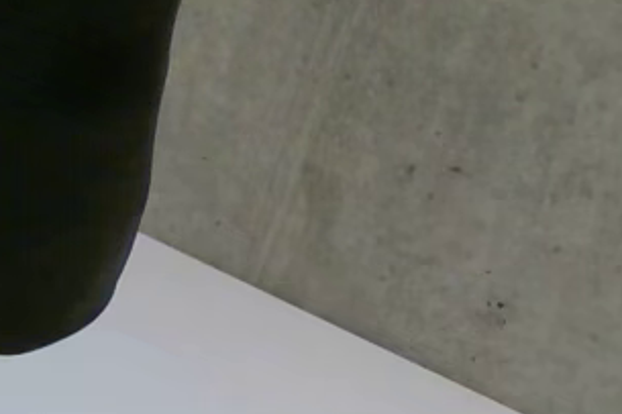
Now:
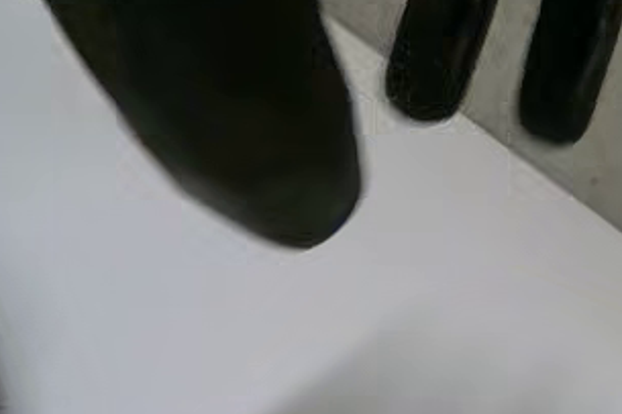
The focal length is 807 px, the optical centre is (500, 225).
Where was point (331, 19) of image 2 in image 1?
[413, 361]
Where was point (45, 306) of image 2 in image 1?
out of view
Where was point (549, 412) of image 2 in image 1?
out of view
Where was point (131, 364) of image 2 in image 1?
out of view
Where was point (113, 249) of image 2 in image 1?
out of view
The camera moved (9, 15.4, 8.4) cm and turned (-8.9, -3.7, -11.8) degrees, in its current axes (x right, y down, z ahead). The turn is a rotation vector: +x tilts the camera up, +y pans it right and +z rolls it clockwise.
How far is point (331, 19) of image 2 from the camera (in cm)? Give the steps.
Match in image 1: (413, 361)
Lens distortion: small
With the camera's turn undone = (413, 361) rotated by (8.9, 3.7, 11.8) degrees = (453, 220)
Parallax in y = 220 - 19 = 201 px
Pixels from centre = 220 - 225 = -5 px
Depth = (focal length · move down - pixels from centre · move ahead) / parallax = (807 · 15.4 - (-5) · 8.4) / 201 = (12427.8 - (-42)) / 201 = 12469.8 / 201 = 62.0 cm
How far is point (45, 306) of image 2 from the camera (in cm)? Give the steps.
Match in image 1: out of view, so can't triangulate
Depth by eye ≈ 24.4 cm
